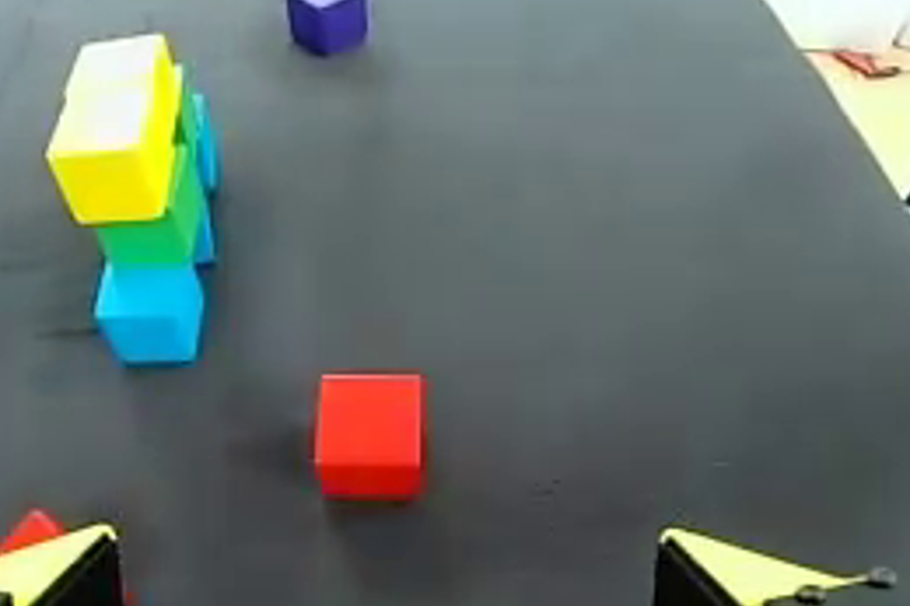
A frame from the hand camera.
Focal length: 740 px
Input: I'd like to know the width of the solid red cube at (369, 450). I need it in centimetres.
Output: About 3.1 cm.
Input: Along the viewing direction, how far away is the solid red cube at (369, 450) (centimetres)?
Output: About 21.3 cm.
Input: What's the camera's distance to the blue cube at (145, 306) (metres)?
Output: About 0.241 m.
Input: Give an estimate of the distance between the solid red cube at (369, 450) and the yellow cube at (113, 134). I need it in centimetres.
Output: About 12.1 cm.
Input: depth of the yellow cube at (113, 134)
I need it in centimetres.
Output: About 20.8 cm.
